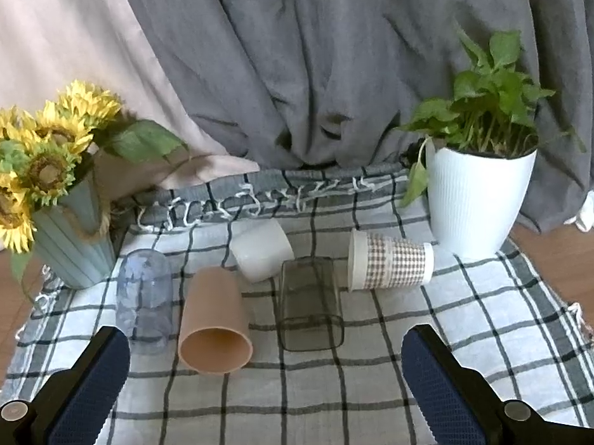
If this photo were printed as a transparency, would the white ribbed plant pot located at x=475, y=193 appear on the left or right when viewed face-up? Answer in JSON. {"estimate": "right"}
For someone looking through this camera's viewfinder, is the white ribbed plant pot located at x=475, y=193 on their left or right? Answer in JSON. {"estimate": "right"}
